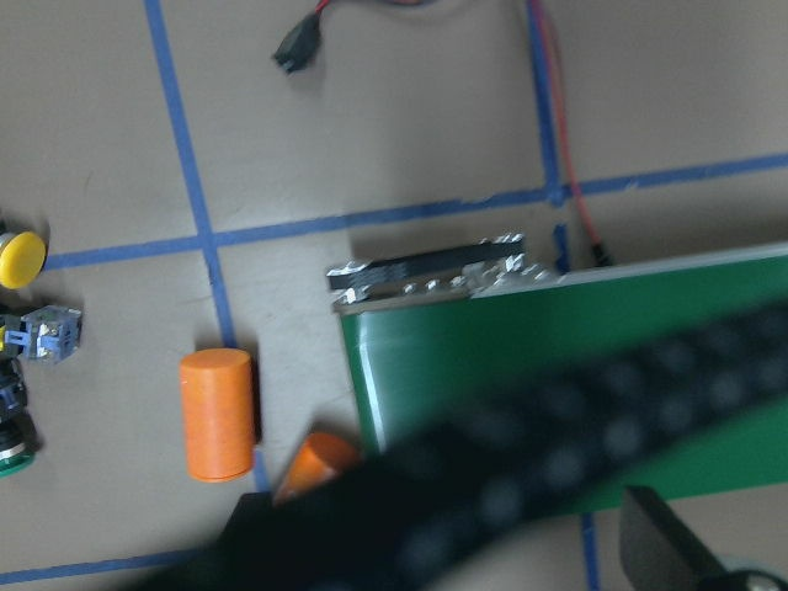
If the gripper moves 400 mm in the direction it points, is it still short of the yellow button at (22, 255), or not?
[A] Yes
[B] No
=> B
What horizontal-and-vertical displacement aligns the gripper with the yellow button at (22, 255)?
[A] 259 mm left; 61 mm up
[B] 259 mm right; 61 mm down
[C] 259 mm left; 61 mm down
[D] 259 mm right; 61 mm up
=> A
